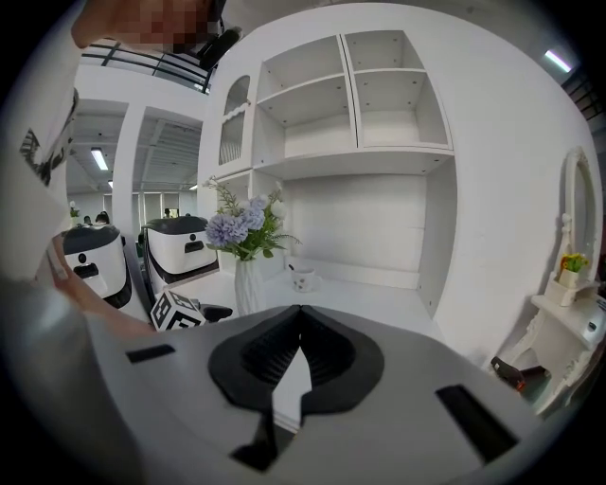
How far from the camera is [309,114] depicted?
0.561 meters

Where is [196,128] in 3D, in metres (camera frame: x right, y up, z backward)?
(-1.468, 1.533, -1.395)

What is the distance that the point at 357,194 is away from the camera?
617 mm

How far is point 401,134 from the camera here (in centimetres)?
46.7

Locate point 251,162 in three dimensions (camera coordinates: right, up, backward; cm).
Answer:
(-20.7, 30.9, -51.4)

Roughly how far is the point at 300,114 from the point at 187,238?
3.550ft

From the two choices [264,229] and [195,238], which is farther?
[195,238]

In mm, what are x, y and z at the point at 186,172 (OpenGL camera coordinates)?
(-3570, 2038, -3413)

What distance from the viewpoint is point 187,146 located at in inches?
80.74

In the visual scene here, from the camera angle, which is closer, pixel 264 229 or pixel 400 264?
pixel 264 229

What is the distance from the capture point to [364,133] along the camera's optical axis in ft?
1.758

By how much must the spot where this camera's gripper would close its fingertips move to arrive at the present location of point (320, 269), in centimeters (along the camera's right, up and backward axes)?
(9.7, -10.2, -62.4)

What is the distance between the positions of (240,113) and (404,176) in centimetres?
78.6

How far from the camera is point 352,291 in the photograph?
56.8cm

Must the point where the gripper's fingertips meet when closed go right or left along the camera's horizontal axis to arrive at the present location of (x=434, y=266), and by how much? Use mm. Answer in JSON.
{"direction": "right", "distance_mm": 472}

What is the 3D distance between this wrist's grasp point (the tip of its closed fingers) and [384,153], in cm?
46.1

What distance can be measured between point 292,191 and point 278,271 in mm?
442

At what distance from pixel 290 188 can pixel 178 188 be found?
5580mm

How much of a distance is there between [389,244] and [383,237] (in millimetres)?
43

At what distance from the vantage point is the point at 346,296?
528mm

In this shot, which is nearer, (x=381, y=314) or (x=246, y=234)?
(x=246, y=234)

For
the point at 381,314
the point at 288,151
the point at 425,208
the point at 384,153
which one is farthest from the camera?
the point at 288,151

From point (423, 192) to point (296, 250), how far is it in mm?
688

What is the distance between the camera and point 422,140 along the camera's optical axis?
41.3 centimetres

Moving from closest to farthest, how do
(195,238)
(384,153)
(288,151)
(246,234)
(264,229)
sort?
(246,234), (264,229), (384,153), (288,151), (195,238)

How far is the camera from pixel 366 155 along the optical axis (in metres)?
0.380

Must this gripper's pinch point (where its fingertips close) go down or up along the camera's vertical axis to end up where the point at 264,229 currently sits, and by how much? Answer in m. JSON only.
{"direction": "up", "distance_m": 0.072}
